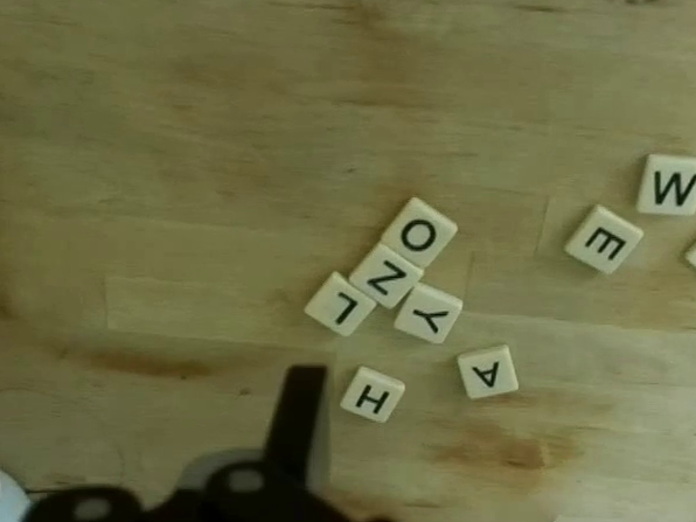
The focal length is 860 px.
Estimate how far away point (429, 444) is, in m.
0.33
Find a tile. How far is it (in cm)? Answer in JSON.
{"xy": [603, 243], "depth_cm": 27.8}
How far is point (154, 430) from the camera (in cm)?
32.9
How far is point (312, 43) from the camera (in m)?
0.25
